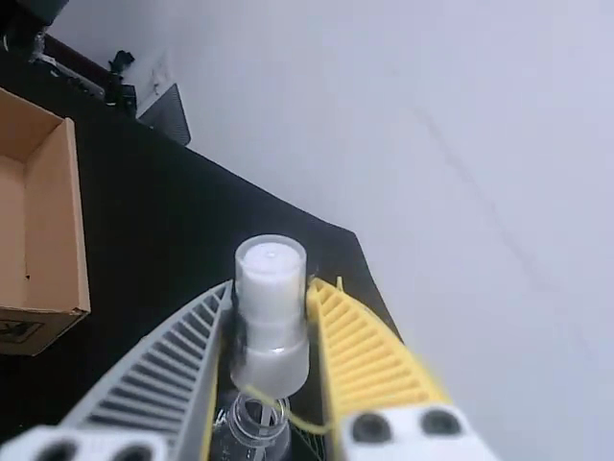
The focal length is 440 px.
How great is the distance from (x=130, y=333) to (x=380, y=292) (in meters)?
0.52

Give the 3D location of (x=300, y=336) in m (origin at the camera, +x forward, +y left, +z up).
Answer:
(0.128, -0.001, -0.033)

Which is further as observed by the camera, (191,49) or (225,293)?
(191,49)

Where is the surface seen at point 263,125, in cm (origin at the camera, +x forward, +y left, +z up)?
(99.4, 7.6, 22.6)

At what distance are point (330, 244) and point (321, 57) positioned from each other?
0.43 meters

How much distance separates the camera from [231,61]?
1.10 metres

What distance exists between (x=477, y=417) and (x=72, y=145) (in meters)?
0.62

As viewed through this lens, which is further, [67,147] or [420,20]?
[420,20]

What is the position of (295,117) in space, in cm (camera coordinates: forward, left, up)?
(93.3, 0.1, 22.8)

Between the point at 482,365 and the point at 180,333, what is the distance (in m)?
0.63

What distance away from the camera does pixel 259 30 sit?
3.450ft

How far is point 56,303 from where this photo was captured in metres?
0.24

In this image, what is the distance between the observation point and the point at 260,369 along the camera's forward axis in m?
0.13

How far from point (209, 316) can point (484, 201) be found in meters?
0.63

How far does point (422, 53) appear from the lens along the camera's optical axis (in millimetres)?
765

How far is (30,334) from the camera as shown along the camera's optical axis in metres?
0.23

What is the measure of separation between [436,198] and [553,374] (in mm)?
297

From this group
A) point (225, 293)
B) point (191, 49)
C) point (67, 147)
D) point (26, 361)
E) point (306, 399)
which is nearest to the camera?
point (225, 293)

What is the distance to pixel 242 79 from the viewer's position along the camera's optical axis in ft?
3.49

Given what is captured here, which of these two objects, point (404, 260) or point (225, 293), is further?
point (404, 260)

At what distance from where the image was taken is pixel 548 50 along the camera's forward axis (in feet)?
2.07

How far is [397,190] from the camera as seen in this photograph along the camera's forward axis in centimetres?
75.8

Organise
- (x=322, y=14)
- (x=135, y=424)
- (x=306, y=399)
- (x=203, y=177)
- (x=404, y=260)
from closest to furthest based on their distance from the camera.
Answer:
(x=135, y=424) < (x=306, y=399) < (x=203, y=177) < (x=404, y=260) < (x=322, y=14)
